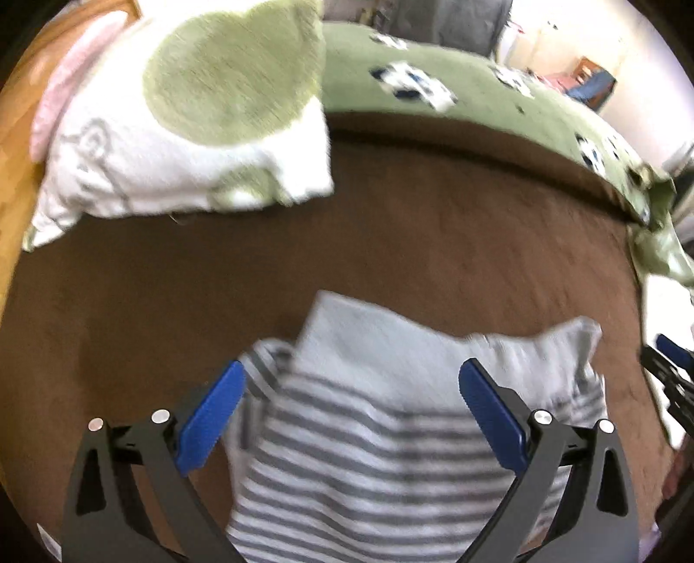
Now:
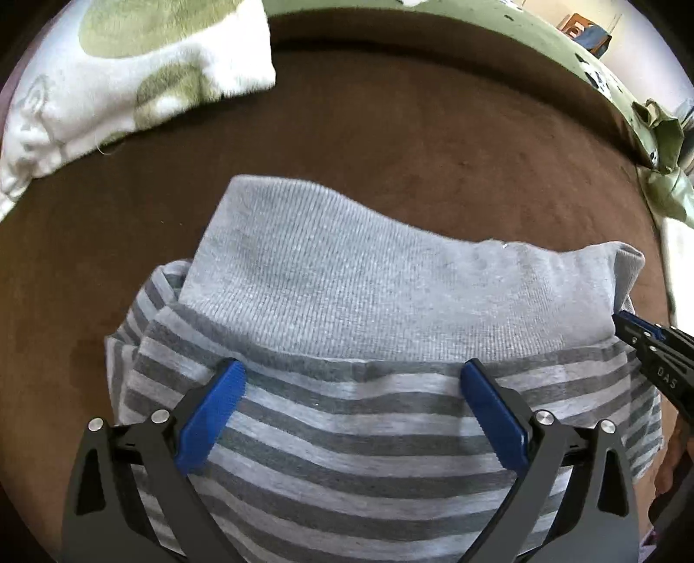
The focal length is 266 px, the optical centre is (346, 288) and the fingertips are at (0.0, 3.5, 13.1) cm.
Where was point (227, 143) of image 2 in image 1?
[292, 241]
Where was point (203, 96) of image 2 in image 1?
[276, 199]
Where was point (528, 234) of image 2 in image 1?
[509, 321]
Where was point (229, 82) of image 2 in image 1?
[298, 191]
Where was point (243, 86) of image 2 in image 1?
[309, 195]
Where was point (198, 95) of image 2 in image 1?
[271, 196]
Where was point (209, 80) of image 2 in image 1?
[282, 186]
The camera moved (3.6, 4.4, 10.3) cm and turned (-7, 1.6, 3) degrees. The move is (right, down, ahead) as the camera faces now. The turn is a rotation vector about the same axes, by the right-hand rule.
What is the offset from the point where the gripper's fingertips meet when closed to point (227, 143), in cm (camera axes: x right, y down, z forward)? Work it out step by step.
Match in image 1: (292, 241)
Lens distortion: too large to triangulate
Depth ~ 20.3 cm
Right of the camera ~ -11.2 cm
Down from the camera ~ -13.6 cm
Offset = (right, down, depth) - fingertips = (-11.2, -13.6, 20.3) - (0.0, 3.5, 13.1) = (-11.2, -17.1, 7.2) cm
Between the fingers? no
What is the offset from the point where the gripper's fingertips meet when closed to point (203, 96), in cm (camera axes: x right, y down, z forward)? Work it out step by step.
Match in image 1: (276, 199)
Lens distortion: too large to triangulate
Depth ~ 17.7 cm
Right of the camera ~ -13.8 cm
Down from the camera ~ -18.4 cm
Offset = (right, down, depth) - fingertips = (-13.8, -18.4, 17.7) - (0.0, 3.5, 13.1) = (-13.8, -21.9, 4.6) cm
Between the fingers? no
